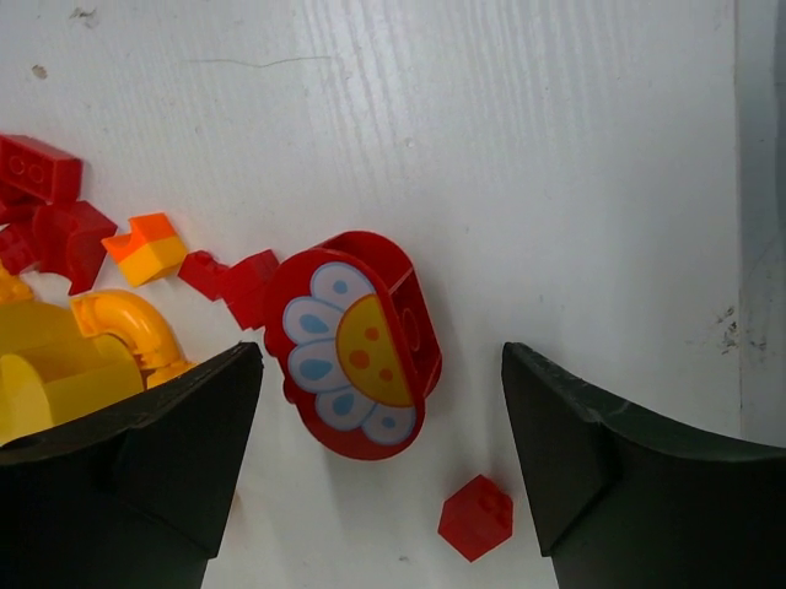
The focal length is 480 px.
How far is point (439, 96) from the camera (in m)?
0.13
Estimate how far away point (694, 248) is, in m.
0.13
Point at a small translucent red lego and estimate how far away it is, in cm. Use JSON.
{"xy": [475, 522], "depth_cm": 15.4}
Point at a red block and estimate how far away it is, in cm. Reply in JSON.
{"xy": [200, 273], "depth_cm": 16.1}
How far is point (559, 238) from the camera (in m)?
0.14
